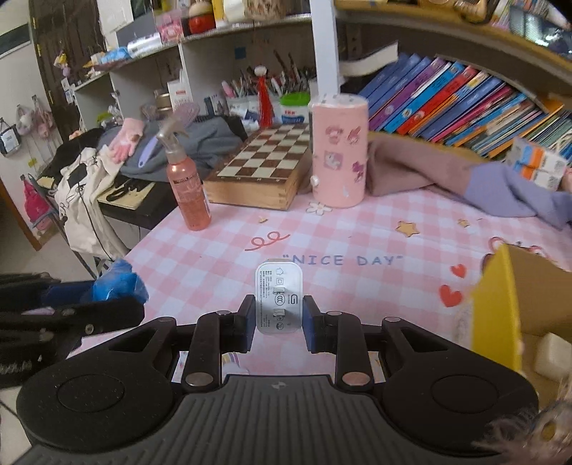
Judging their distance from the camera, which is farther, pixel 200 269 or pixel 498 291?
pixel 200 269

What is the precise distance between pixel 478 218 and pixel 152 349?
1.579 feet

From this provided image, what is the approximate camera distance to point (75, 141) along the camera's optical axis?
589 mm

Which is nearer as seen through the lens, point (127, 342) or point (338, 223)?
point (127, 342)

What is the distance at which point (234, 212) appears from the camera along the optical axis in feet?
1.41

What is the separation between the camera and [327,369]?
0.23 metres

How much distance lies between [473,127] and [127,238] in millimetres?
848

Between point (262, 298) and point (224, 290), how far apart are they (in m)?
0.19

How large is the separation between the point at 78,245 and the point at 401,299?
796 mm

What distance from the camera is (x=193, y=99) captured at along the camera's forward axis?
2.197ft

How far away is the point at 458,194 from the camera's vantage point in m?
0.38

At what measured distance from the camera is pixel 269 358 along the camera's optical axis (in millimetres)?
246

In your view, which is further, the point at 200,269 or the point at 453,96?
the point at 453,96

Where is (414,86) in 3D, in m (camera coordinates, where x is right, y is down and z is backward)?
(0.284, -0.312, -0.430)

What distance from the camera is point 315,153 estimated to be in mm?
368

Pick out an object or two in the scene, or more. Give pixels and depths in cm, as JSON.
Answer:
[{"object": "yellow cardboard box", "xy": [500, 311], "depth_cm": 14.0}, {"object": "white charger plug", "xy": [279, 296], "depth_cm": 13.9}]

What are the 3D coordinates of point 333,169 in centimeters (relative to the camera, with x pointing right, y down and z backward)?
(8.1, -9.8, -36.5)

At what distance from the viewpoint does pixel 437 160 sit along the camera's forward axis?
0.40 metres
